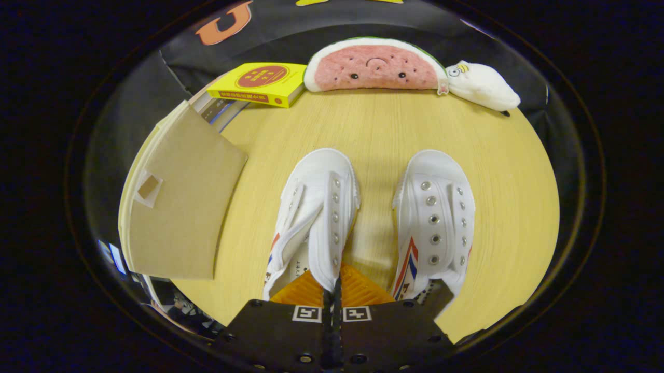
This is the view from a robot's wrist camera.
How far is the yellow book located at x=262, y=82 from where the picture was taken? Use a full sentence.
The range from the camera to the yellow book located at x=262, y=82 is 0.278 m.
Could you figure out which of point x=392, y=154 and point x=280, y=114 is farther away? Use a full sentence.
Between point x=392, y=154 and point x=280, y=114, the greater distance from the camera belongs to point x=280, y=114.
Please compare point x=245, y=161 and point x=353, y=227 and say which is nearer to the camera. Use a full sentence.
When point x=245, y=161 and point x=353, y=227 are compared by distance to the camera, the closer is point x=353, y=227.
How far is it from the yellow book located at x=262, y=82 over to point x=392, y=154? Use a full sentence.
The direct distance between the yellow book located at x=262, y=82 and point x=392, y=154 works out to 0.344 m.
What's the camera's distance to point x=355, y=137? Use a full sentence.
The estimated depth of point x=355, y=137 from the camera is 0.237 m.
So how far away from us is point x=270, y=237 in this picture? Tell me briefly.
From the lens, point x=270, y=237 is about 0.182 m away.
